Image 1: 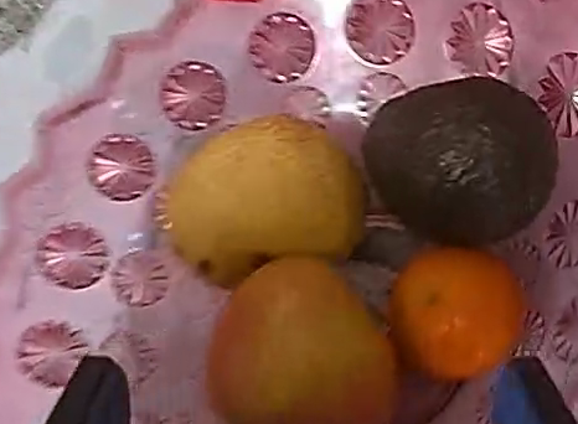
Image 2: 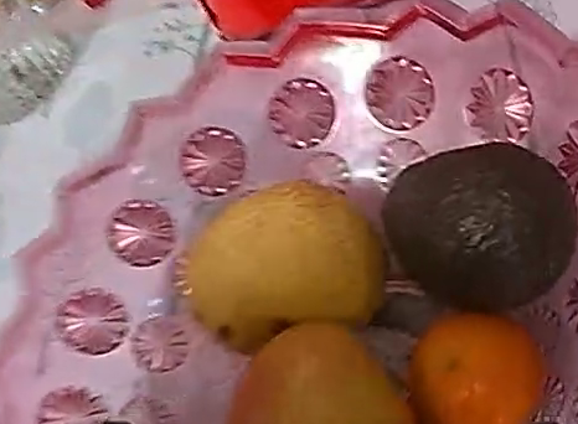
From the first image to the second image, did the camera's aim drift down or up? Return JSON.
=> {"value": "up"}
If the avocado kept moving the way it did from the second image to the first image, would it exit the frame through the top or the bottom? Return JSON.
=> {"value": "the top"}
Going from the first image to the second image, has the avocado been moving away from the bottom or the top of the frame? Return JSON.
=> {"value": "the top"}
